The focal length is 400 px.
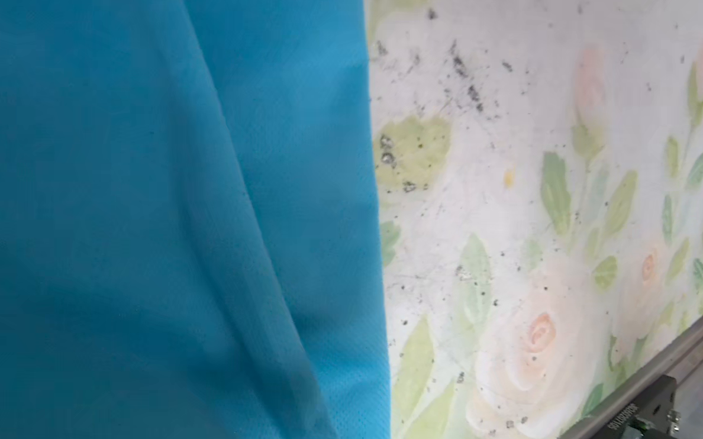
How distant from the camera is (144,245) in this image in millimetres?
101

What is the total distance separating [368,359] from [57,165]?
0.109 meters

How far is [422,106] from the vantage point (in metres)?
0.166

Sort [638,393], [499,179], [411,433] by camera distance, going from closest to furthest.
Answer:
[411,433], [499,179], [638,393]

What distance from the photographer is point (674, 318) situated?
1.218ft

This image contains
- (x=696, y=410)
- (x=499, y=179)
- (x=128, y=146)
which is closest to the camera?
(x=128, y=146)

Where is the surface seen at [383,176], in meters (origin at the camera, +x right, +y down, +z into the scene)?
(0.012, -0.015, 0.156)

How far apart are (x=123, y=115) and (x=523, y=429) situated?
256mm

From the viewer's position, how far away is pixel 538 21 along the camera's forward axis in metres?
0.207

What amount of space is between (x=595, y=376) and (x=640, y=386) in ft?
0.266

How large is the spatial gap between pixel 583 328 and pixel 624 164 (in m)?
0.107

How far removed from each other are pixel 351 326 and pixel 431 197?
0.065 metres

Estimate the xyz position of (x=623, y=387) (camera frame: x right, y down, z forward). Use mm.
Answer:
(219, 128, 316)

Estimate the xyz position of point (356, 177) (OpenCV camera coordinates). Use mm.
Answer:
(1, -13, 139)

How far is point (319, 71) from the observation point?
12.7cm

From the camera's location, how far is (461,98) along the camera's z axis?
0.179 meters

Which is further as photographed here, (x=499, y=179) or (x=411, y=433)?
(x=499, y=179)

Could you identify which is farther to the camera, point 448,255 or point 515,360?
point 515,360

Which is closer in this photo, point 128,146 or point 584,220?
point 128,146

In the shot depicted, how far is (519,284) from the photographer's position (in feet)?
0.714

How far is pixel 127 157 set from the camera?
99 millimetres

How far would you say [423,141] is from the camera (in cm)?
16.8

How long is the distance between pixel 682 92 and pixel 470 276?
263 millimetres
